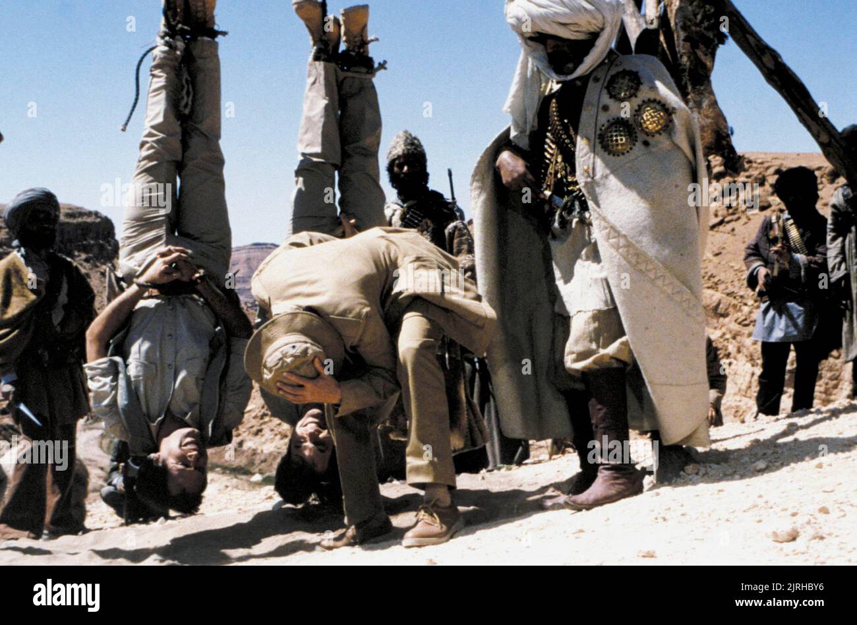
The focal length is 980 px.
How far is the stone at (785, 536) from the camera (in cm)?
318.6
